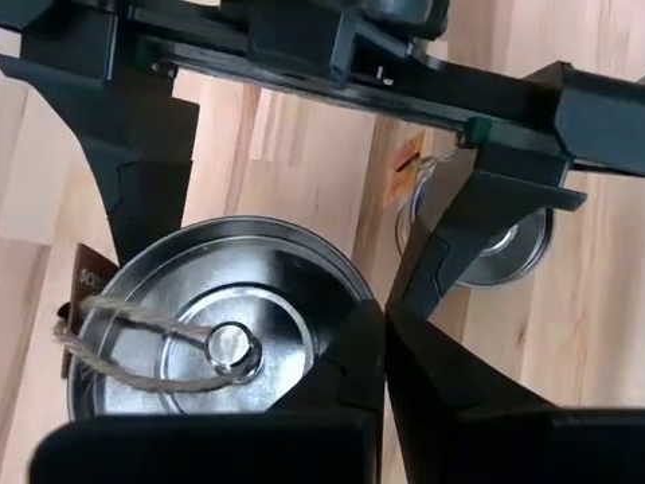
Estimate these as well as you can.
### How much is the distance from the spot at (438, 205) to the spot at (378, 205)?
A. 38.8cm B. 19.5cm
B

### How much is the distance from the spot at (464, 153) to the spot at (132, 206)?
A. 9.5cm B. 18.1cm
A

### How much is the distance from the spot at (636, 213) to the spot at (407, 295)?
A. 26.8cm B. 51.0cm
A

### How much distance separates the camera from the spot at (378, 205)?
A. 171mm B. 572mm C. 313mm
C

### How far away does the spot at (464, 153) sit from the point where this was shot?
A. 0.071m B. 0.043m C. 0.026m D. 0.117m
D

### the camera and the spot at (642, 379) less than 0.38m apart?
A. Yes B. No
A

